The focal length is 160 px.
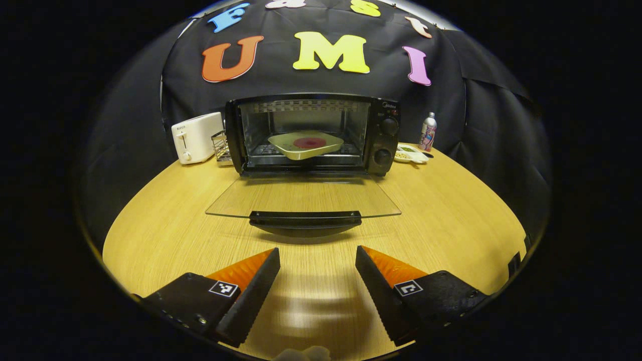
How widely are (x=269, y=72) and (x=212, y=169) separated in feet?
1.523

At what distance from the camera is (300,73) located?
475mm

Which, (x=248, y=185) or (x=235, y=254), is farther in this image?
(x=248, y=185)

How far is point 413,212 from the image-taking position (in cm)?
23.3

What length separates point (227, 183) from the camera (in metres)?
0.308

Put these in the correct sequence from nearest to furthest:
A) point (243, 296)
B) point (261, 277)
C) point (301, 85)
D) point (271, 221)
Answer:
point (243, 296) < point (261, 277) < point (271, 221) < point (301, 85)

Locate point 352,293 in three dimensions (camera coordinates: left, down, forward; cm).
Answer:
(-3.5, 13.0, 12.9)

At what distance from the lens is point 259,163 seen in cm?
31.0

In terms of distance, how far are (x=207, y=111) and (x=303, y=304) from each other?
2.522 feet

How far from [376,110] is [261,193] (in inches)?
10.53

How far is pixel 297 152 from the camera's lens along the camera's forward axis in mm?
277

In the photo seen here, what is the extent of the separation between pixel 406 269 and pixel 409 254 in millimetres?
98

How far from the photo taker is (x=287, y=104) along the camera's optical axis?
24.2 cm

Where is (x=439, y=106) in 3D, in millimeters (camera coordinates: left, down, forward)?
(-631, -466, 560)

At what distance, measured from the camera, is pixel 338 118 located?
47.9 centimetres

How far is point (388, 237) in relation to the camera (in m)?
0.195

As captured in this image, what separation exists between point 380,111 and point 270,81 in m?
0.490

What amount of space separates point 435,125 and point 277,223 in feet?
2.044

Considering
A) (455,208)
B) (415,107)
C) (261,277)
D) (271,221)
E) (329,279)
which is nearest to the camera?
(261,277)

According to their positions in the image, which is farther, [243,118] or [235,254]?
[243,118]

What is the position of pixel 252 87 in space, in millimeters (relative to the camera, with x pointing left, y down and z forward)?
(261, -429, 480)

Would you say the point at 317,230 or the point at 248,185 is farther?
the point at 248,185

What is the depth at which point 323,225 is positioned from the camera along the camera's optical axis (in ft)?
0.578
